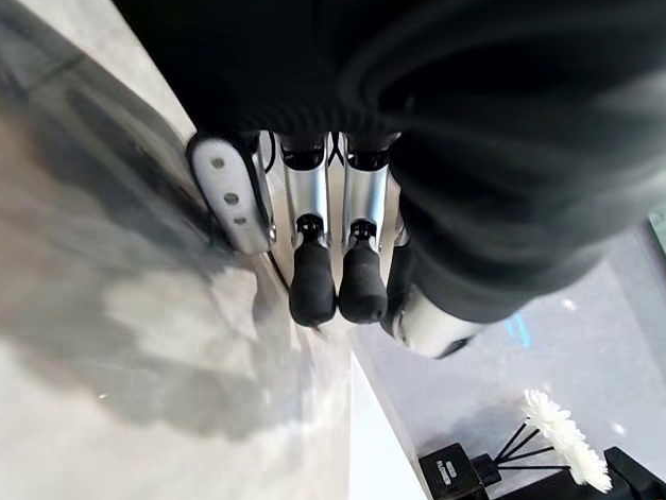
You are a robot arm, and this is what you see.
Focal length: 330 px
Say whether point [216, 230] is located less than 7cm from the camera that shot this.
no
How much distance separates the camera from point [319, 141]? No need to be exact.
approx. 13cm
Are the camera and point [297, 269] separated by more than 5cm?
yes
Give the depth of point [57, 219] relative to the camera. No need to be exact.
approx. 8cm
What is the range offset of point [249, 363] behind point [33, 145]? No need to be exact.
approx. 5cm
